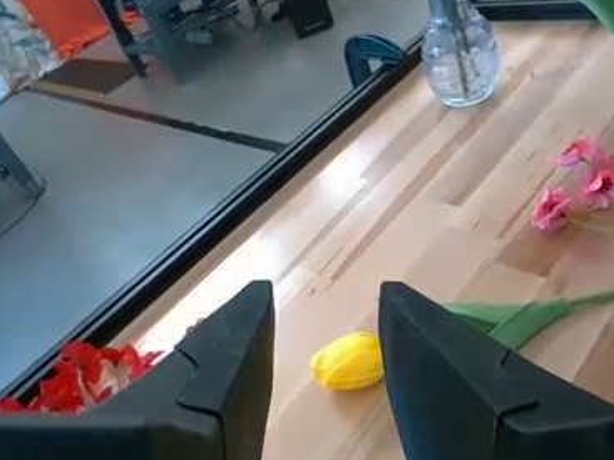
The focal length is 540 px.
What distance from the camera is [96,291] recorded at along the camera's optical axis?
206.0 centimetres

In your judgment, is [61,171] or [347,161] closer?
[347,161]

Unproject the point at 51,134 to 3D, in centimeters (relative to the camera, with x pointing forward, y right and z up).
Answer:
(356.9, -173.3, 64.5)

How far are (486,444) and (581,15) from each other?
685mm

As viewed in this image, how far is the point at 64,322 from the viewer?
1.979 meters

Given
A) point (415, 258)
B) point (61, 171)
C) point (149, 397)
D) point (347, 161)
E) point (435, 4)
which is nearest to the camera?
point (149, 397)

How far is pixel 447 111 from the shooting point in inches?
22.24

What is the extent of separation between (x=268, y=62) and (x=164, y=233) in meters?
1.596

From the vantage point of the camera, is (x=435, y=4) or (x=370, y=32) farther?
(x=370, y=32)

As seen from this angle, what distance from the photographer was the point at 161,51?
3604mm

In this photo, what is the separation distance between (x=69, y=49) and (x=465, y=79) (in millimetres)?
4841

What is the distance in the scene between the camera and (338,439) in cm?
33.0

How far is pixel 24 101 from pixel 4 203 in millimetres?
1864

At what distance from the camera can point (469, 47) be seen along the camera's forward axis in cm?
51.9

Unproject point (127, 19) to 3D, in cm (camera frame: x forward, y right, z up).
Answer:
(380.1, -129.1, 151.9)

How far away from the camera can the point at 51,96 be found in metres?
4.257

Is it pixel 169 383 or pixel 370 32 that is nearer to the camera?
pixel 169 383

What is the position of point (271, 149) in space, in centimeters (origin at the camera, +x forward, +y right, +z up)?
(248.4, -16.4, 37.0)

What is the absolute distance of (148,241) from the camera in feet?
7.286

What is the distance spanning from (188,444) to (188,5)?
4.313m

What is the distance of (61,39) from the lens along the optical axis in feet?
14.795

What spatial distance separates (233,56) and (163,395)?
3.830m

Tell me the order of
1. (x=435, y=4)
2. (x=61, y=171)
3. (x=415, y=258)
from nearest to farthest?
(x=415, y=258), (x=435, y=4), (x=61, y=171)
